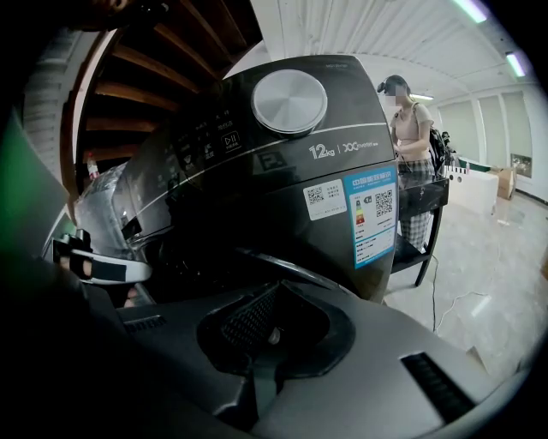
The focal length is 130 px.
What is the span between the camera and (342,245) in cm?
13.5

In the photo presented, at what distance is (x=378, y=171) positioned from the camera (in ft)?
0.359

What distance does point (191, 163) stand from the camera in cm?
12.0

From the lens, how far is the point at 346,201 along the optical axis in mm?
120

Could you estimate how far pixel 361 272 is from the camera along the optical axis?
14.6 cm

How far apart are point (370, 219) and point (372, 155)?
68mm

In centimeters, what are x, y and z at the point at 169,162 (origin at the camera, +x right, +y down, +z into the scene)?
(-13.4, -6.9, 12.1)

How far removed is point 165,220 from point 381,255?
11.77 inches

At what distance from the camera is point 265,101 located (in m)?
0.084

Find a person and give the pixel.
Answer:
[411,145]

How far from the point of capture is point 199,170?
0.398 feet

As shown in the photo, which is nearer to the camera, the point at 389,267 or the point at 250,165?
the point at 250,165

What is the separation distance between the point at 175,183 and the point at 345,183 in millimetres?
189

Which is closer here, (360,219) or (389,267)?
(360,219)

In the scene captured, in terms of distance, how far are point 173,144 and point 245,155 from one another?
0.316ft

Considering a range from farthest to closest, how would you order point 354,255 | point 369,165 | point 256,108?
1. point 354,255
2. point 369,165
3. point 256,108

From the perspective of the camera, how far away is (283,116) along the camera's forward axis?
88 millimetres

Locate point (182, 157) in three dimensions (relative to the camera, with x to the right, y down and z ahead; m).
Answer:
(-0.110, -0.070, 0.118)

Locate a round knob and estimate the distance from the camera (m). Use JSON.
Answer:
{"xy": [289, 101], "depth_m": 0.084}
